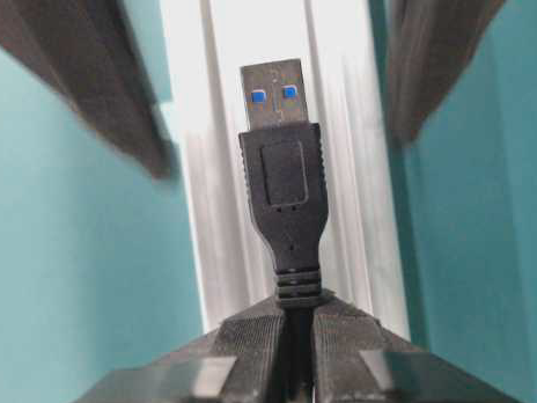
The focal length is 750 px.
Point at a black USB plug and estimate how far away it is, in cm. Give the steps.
Position in the image: (280, 144)
Opposite edges: (269, 62), (304, 305)
Apparent size = sqrt((304 - 269)^2 + (305 - 62)^2) = 246 px
Real size ≈ 4.7 cm
Distance = focal length * real size / apparent size = 750 * 4.7 / 246 = 14.3 cm
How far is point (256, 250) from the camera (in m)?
0.222
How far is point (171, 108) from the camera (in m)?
0.242
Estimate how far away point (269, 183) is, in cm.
14.3
